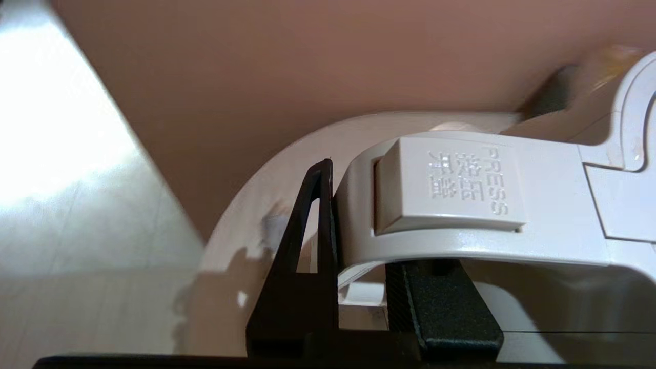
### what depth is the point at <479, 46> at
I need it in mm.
It's 474 millimetres away.

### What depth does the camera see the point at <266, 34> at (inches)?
Estimated at 17.0 inches.

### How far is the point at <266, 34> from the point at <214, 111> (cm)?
The distance is about 17.2 centimetres.

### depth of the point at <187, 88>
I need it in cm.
Depth: 50.0 centimetres.

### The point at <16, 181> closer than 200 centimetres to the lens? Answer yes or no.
Yes

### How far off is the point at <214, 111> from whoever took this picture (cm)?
The camera is 54.7 centimetres from the point at <214, 111>.

